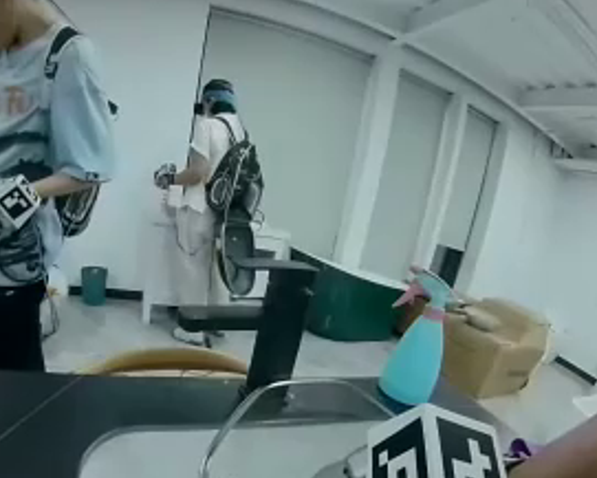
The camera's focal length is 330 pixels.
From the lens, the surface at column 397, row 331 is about 3.12 m away.
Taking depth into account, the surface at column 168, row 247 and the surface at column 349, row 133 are 2.07 m apart.
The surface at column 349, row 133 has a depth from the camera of 3.30 m.
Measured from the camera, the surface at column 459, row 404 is 0.53 m away.
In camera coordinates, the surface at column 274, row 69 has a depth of 2.92 m.
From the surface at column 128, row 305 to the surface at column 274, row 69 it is 2.40 m.
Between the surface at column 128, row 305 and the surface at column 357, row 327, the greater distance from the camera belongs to the surface at column 357, row 327.
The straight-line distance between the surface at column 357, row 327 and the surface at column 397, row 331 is 0.53 m.
